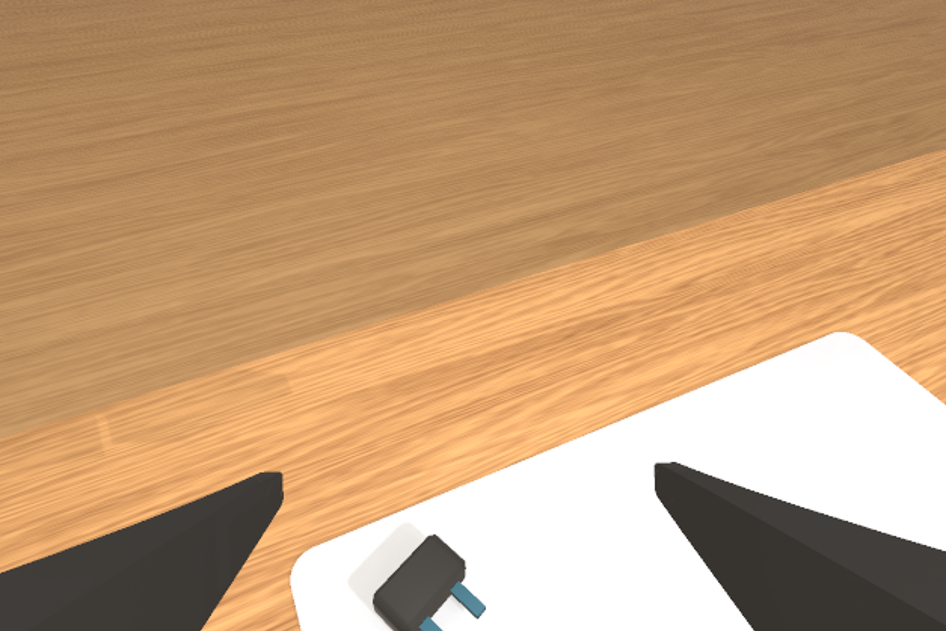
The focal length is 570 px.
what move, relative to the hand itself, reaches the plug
Go 2.0 centimetres left, 9.5 centimetres down and 12.1 centimetres forward.
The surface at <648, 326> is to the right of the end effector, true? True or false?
True.
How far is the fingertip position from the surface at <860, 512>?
I estimate 30.1 centimetres.
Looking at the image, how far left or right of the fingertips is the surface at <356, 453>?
Approximately 6.7 centimetres left.
